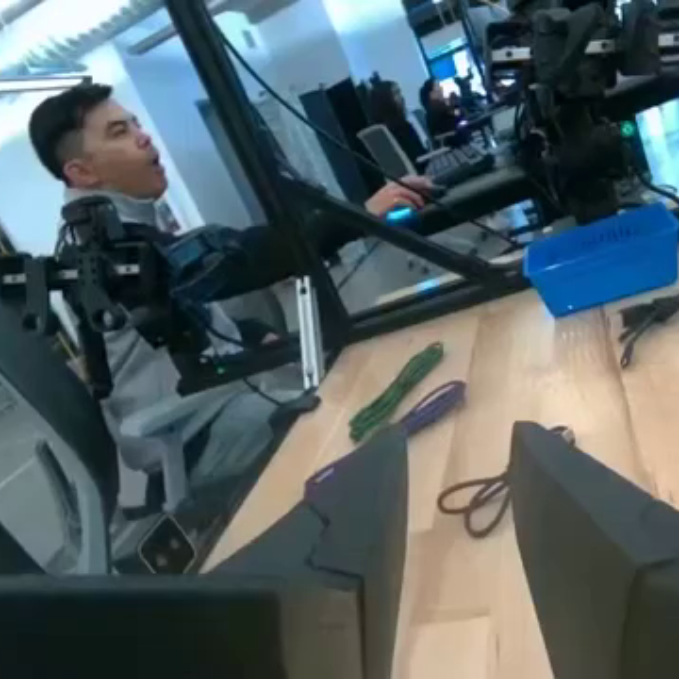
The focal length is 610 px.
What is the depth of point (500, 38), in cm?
54.1
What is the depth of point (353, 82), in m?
5.216
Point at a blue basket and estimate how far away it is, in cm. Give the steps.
Position in the image: (608, 261)
Opposite edges: (532, 282), (678, 239)
Apparent size = √((678 - 532)² + (282 - 239)²) = 152 px
Physical size ≈ 14.1 cm
Distance = focal length · physical size / apparent size = 610 · 14.1 / 152 = 56.6 cm
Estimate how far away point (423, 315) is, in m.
0.796
